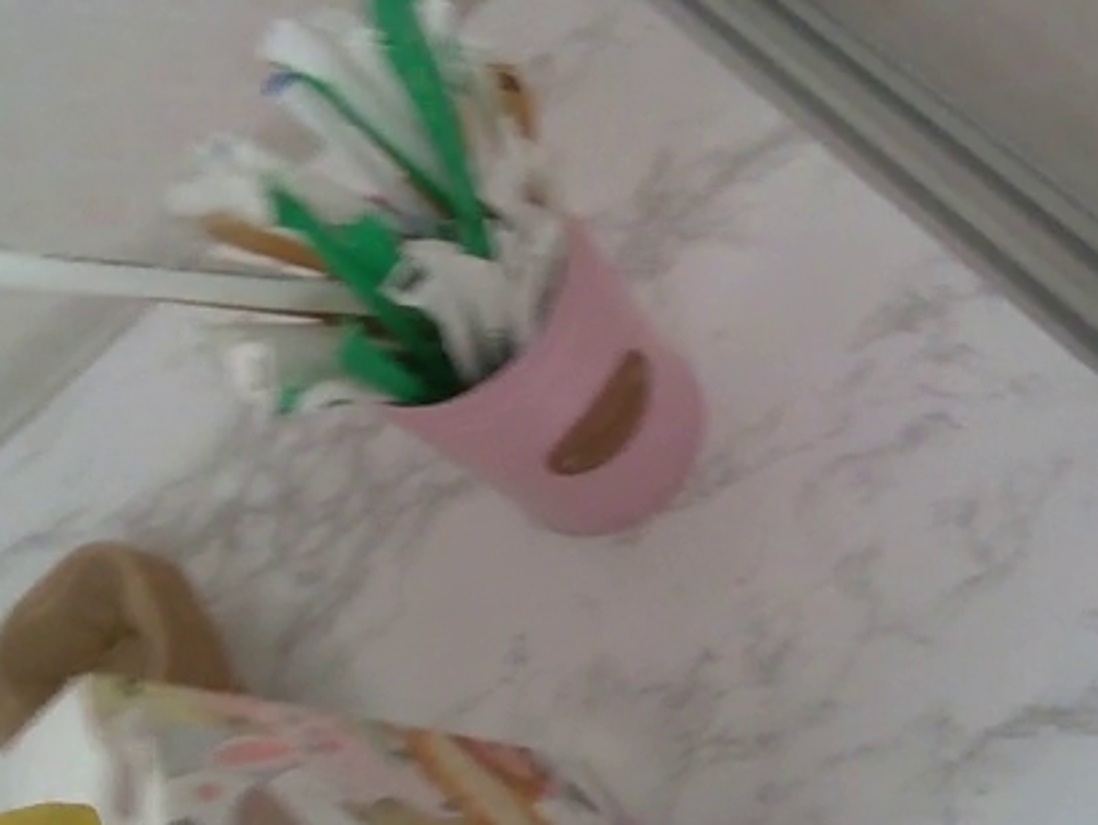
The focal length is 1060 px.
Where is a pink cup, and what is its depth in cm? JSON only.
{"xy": [585, 432], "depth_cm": 40.6}
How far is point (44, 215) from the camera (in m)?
0.610
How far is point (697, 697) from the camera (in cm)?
45.2
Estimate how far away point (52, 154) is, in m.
0.586
